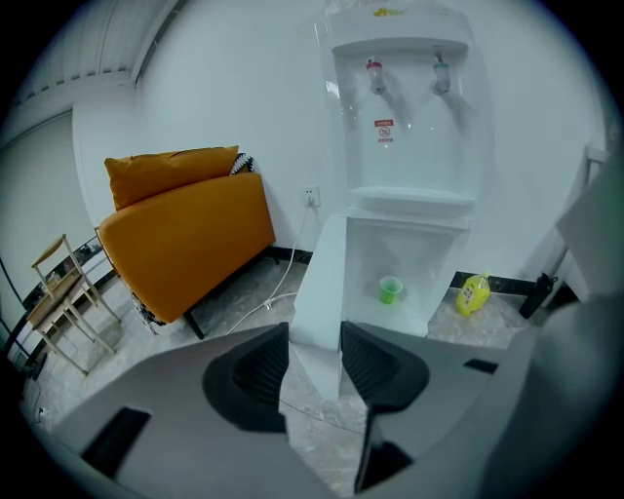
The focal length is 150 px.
(1) Which one is deeper in the image, the spot at pixel (195,159) or the spot at pixel (242,309)?
Solution: The spot at pixel (242,309)
(2) How far away does the spot at pixel (376,145) sit from the point where this was shot?
Solution: Approx. 23.5 cm
(3) Which is closer to the camera if you compare the spot at pixel (362,155) and the floor at (243,302)?
Solution: The spot at pixel (362,155)
(4) which is nearer, the spot at pixel (278,306) or the spot at pixel (327,303)
Solution: The spot at pixel (327,303)
(5) What is the distance between the camera and the spot at pixel (267,281)?
Solution: Approx. 77.5 cm
